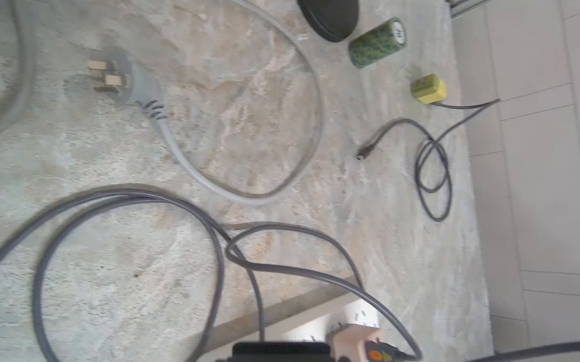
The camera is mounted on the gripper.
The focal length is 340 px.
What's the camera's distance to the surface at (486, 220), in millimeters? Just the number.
746

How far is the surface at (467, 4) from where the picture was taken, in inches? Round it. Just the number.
28

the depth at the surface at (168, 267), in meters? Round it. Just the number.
0.28

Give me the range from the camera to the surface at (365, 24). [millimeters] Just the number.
504

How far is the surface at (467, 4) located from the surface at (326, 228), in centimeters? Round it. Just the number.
61

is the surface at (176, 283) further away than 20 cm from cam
Yep

